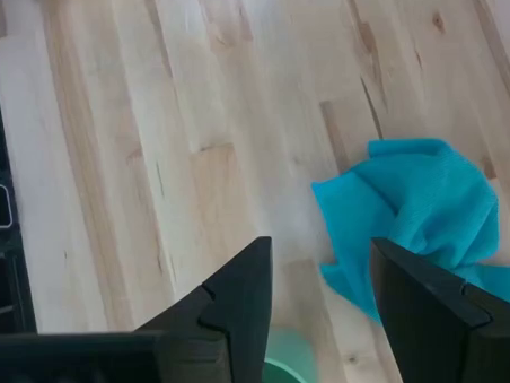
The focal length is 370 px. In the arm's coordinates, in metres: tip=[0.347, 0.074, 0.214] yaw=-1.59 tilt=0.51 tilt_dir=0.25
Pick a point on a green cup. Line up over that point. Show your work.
Green cup: at (290, 367)
Where the gripper would land: (342, 241)
Gap right in the image ≈ -0.029 m
Gap up in the image ≈ -0.072 m
Image right, in the arm's axes = (cos(yaw), sin(yaw)) = (cos(-1.59), sin(-1.59)) = (-0.019, -1.000)
Image up, in the arm's axes = (-sin(yaw), cos(yaw)) = (1.000, -0.019)
Move = gap right * image right + gap up * image up = -0.029 * (-0.019, -1.000) + (-0.072) * (1.000, -0.019) = (-0.071, 0.030) m
Goal = tip + move = (0.347, 0.074) + (-0.071, 0.030) = (0.276, 0.104) m
Distance to move = sqrt((-0.071)^2 + 0.030^2) = 0.077 m
Lined up already (within 0.02 m)? 0.077 >= 0.02, so no
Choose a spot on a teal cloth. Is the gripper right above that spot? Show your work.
Teal cloth: at (413, 197)
Where the gripper would land: (342, 241)
Gap right in the image ≈ 0.052 m
Gap up in the image ≈ 0.032 m
Image right, in the arm's axes = (cos(yaw), sin(yaw)) = (cos(-1.59), sin(-1.59)) = (-0.019, -1.000)
Image up, in the arm's axes = (-sin(yaw), cos(yaw)) = (1.000, -0.019)
Move = gap right * image right + gap up * image up = 0.052 * (-0.019, -1.000) + 0.032 * (1.000, -0.019) = (0.031, -0.053) m
Goal = tip + move = (0.347, 0.074) + (0.031, -0.053) = (0.378, 0.021) m
Distance to move = sqrt(0.031^2 + (-0.053)^2) = 0.061 m
Lined up (within 0.02 m)? 0.061 >= 0.02, so no
